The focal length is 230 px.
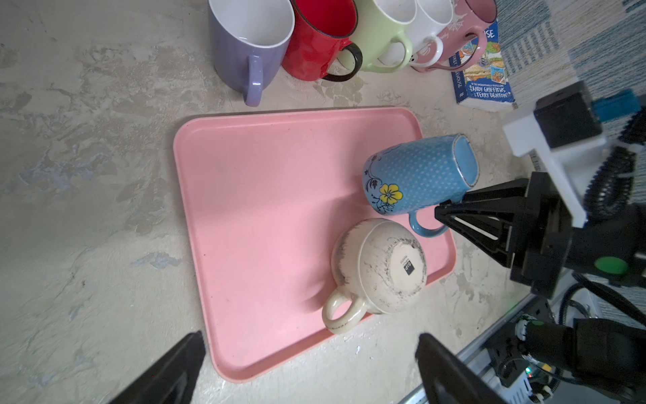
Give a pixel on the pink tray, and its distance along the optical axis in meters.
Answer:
(266, 195), 0.282 meters

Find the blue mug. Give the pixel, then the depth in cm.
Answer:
(417, 172), 24.5 cm

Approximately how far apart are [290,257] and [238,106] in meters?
0.19

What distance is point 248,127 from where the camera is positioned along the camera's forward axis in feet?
0.95

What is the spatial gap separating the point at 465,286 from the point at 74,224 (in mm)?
532

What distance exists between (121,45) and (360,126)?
1.037ft

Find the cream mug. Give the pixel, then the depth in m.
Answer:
[379, 266], 0.227 m

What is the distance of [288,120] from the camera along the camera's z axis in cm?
31.1

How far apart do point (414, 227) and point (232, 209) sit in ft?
0.77

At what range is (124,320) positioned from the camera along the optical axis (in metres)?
0.21

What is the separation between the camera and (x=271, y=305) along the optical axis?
0.856 feet

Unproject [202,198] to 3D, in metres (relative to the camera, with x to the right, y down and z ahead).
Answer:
(-0.120, 0.004, 0.253)

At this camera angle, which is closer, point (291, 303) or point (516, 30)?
point (291, 303)

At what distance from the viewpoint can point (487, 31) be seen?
1.679ft

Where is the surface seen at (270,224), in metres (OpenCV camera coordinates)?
(-0.049, 0.033, 0.277)

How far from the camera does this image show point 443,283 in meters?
0.37

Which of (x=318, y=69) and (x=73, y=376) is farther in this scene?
(x=318, y=69)

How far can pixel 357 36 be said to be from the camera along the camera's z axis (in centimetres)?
31.4

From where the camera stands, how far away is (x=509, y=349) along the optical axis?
1.253 ft

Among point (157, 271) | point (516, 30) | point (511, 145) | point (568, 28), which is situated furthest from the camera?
point (516, 30)
